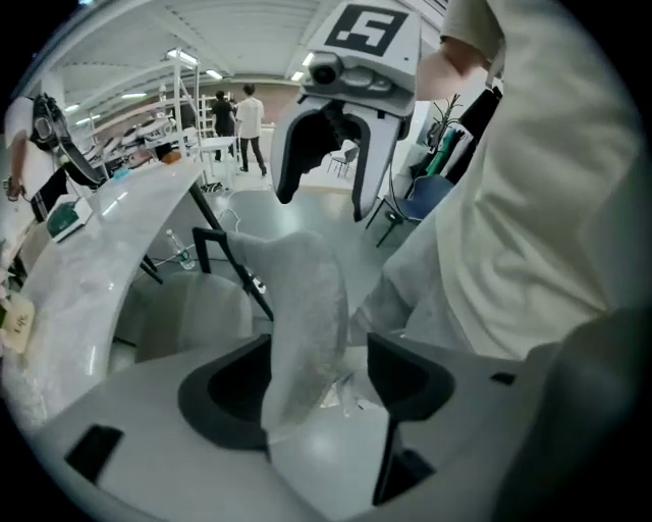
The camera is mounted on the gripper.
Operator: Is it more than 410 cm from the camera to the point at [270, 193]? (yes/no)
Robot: No
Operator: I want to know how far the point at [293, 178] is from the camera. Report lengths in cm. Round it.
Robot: 14 cm
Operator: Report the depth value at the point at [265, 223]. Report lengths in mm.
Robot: 1447 mm
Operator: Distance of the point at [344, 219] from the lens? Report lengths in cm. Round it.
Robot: 175 cm
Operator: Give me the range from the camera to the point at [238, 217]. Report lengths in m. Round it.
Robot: 1.41 m
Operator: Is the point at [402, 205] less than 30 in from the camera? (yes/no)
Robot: No
